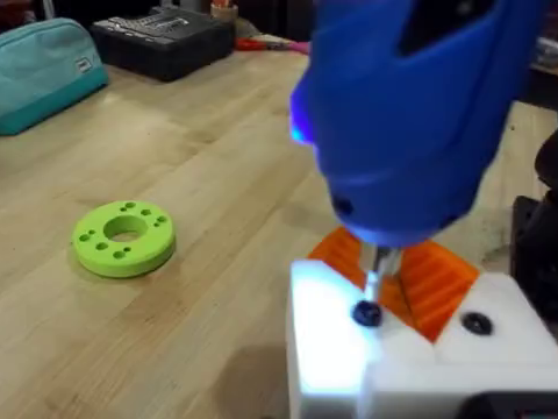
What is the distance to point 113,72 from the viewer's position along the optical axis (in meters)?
0.71

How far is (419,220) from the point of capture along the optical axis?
0.10 metres

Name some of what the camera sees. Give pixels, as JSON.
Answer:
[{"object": "black screw", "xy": [365, 313]}]

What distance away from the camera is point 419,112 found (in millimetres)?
87

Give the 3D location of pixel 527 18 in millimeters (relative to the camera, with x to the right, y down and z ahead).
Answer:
(46, -36, 80)

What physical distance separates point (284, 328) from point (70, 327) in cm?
16.5

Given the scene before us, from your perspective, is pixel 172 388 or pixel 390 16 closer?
pixel 390 16

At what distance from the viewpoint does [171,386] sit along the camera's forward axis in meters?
0.29

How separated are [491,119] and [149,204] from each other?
14.51 inches

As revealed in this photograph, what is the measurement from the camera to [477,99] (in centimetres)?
8.6

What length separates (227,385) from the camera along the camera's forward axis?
0.976ft

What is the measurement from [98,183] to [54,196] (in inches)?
1.82

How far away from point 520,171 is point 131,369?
1.886 feet

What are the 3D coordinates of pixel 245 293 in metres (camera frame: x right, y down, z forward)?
(-0.029, 0.073, 0.367)

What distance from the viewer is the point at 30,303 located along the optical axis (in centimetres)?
33.1

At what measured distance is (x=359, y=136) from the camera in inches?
3.71

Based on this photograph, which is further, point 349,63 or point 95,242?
point 95,242

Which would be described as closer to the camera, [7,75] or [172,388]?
[172,388]
